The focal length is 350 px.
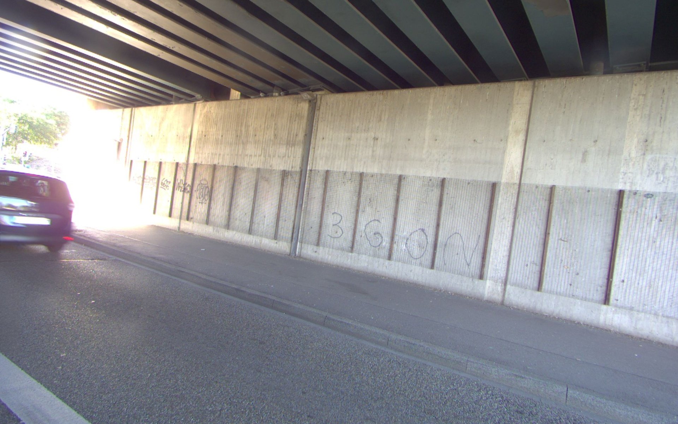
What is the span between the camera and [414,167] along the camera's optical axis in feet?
27.2

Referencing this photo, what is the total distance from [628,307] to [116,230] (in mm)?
13158

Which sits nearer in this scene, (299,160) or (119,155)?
(299,160)

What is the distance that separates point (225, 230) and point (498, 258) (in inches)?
326

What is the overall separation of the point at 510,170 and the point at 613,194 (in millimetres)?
1780

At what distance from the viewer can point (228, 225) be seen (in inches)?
450

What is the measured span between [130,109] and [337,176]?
437 inches

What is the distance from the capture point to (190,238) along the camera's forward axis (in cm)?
1148

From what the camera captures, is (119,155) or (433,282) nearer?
(433,282)

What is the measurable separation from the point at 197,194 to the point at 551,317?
36.3 ft

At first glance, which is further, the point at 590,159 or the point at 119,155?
the point at 119,155

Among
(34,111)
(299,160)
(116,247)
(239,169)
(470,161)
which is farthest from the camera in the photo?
(34,111)

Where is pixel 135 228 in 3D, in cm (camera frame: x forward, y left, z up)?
(1236, 729, -22)

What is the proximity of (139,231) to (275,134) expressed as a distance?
5598mm

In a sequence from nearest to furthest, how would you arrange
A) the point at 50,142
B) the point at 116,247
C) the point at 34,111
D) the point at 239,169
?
the point at 116,247
the point at 239,169
the point at 50,142
the point at 34,111

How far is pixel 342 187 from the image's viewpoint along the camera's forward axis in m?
9.24

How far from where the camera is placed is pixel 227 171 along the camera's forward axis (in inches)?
456

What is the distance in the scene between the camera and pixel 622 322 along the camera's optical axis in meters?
6.13

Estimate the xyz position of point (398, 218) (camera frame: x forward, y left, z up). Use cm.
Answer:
(835, -140, 8)

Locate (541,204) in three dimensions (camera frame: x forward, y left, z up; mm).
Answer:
(6856, -3962, 329)

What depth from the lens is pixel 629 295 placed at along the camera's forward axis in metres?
6.11

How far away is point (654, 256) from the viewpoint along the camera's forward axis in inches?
235

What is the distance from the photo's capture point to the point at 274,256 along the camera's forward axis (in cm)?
965
